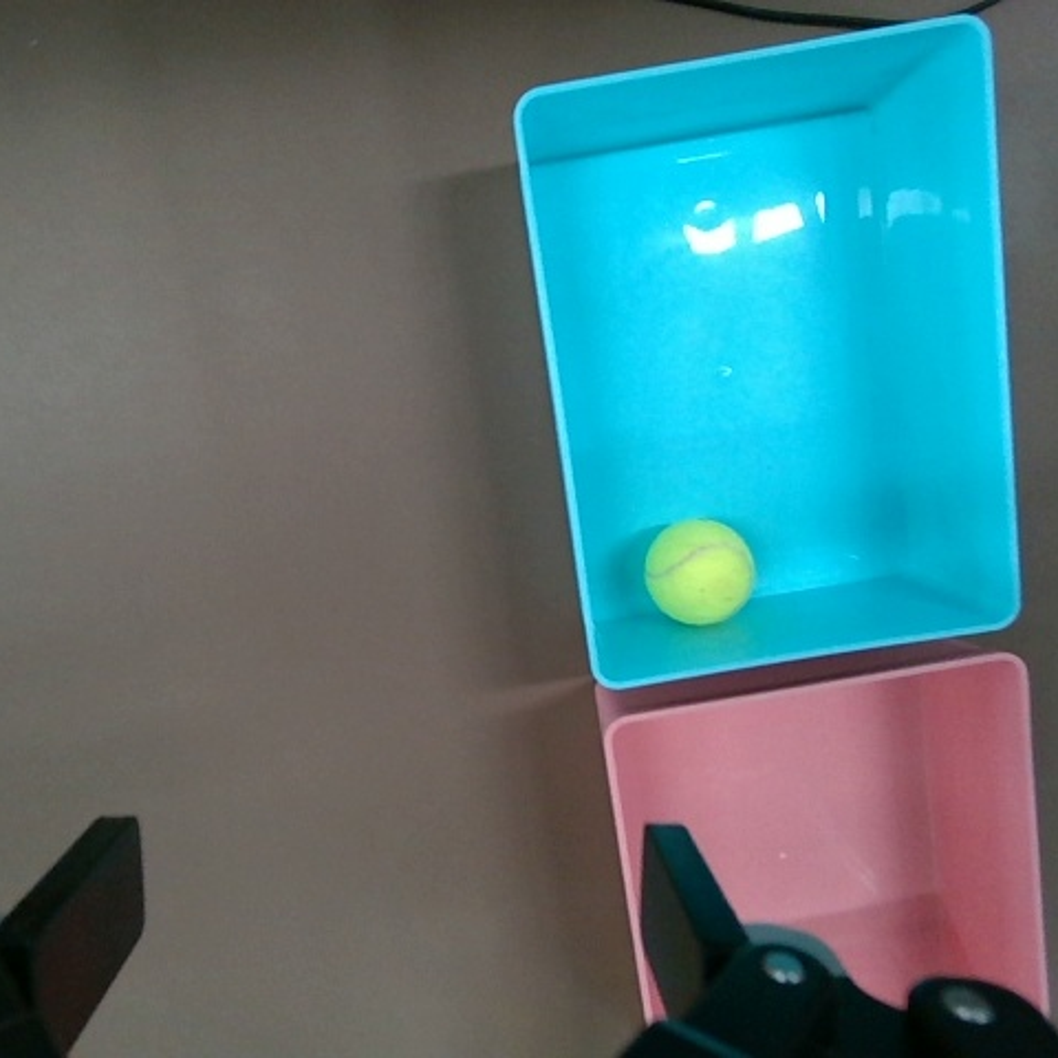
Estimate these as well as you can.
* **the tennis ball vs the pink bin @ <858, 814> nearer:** The tennis ball
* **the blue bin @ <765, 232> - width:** 25.2 centimeters
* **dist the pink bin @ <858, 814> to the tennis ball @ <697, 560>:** 24.0 centimeters
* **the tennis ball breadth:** 6.6 centimeters
